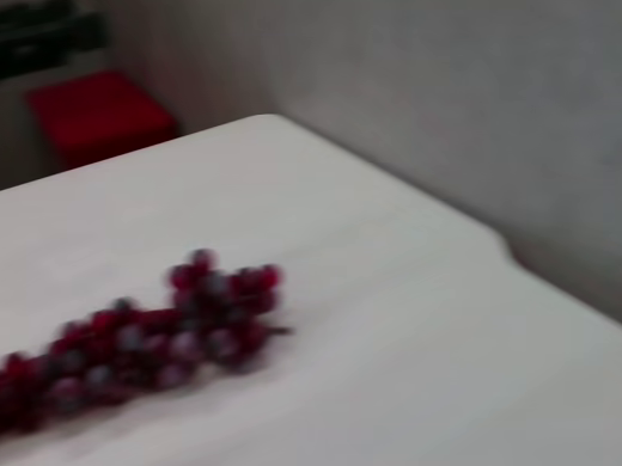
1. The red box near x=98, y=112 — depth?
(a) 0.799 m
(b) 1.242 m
b
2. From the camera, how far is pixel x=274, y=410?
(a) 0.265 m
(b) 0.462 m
b
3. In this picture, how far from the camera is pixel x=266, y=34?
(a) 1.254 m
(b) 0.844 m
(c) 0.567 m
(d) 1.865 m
b
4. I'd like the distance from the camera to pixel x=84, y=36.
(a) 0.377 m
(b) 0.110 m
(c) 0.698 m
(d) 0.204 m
a
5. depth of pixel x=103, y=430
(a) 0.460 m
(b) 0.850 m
a
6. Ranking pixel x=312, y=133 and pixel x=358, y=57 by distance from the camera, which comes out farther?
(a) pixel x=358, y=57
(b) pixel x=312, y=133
b
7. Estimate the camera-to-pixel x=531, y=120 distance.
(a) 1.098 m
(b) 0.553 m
b
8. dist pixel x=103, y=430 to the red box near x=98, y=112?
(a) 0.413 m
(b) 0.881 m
b
